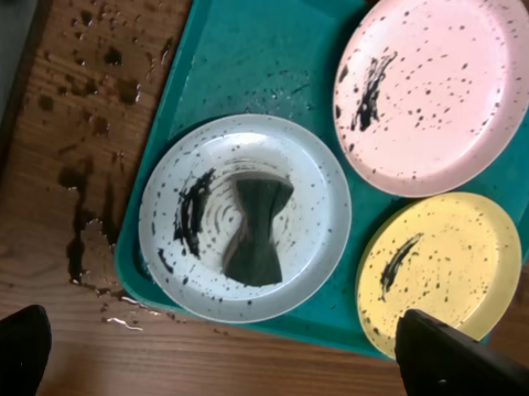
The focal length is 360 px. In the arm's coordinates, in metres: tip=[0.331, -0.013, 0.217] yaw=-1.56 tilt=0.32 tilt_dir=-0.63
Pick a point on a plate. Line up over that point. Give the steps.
Plate: at (436, 78)
Spot straight below the gripper: (172, 188)
Error right in the picture ≈ 0.233 m
Error up in the picture ≈ 0.096 m
Picture right, in the arm's axes = (cos(yaw), sin(yaw)) = (cos(-1.56), sin(-1.56)) = (0.011, -1.000)
Picture up, in the arm's axes = (-sin(yaw), cos(yaw)) = (1.000, 0.011)
Move = error right × picture right + error up × picture up = 0.233 × (0.011, -1.000) + 0.096 × (1.000, 0.011) = (0.099, -0.232) m
Target = tip + move = (0.331, -0.013) + (0.099, -0.232) = (0.430, -0.245) m
Length of the move = √(0.099² + (-0.232)²) = 0.252 m
Lined up already (within 0.02 m)? 0.252 ≥ 0.02, so no
